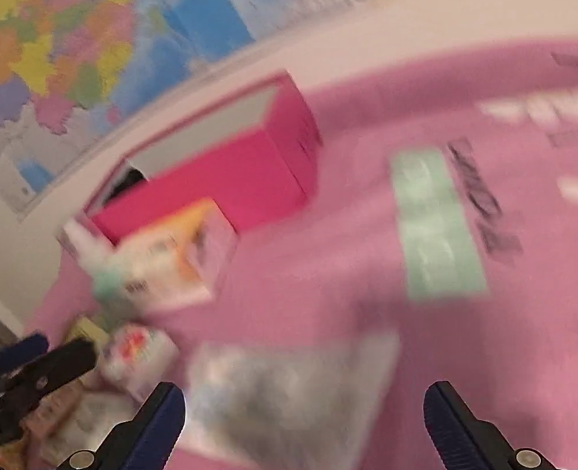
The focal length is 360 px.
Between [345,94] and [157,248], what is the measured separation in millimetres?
294

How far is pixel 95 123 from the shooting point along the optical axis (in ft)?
1.784

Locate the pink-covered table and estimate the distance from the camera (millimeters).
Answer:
[565, 346], 127 millimeters

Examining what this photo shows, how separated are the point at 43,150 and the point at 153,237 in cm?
50.9

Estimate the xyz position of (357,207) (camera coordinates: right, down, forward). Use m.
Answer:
(0.056, -0.023, 0.291)

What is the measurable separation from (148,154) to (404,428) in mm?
490

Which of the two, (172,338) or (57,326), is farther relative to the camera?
(57,326)

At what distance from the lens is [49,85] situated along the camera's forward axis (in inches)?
19.66

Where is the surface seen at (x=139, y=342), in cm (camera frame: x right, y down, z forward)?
(-11.6, 7.9, 25.1)

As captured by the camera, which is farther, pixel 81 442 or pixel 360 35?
pixel 360 35

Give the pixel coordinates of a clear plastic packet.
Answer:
(291, 405)

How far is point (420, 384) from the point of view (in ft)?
0.504

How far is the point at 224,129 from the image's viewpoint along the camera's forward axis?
468 millimetres

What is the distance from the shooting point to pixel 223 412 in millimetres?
168

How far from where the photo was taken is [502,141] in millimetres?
270

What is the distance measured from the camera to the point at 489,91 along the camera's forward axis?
0.368 m

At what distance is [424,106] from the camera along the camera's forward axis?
40.2cm

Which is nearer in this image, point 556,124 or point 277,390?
point 277,390

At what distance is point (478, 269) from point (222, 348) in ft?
0.579
